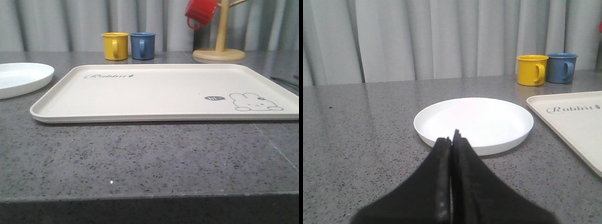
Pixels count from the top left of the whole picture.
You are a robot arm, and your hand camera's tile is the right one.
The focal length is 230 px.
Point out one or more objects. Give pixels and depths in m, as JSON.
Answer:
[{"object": "white plate", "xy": [473, 122], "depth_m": 0.390}]

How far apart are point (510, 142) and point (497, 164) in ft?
0.105

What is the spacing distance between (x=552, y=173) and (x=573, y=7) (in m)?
0.604

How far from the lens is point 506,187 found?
74 millimetres

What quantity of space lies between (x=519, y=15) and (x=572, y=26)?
0.552 ft

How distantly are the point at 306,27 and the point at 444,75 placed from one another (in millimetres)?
404

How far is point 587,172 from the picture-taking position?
0.254m

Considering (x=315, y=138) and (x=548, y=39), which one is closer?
(x=315, y=138)

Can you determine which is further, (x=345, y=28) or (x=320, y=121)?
(x=345, y=28)

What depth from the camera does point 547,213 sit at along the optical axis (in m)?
0.059

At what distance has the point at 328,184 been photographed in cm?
25.7

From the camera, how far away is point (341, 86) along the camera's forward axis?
67.0cm

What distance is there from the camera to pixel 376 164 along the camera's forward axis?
0.947 feet

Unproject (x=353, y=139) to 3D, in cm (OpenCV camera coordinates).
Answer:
(-15.4, 5.8, 35.7)

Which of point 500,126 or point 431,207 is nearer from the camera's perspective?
point 431,207

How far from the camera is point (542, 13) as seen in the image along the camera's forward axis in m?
0.671

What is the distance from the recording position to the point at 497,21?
66.0 cm

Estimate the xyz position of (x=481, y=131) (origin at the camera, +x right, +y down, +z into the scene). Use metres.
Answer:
(0.045, 0.046, 0.360)
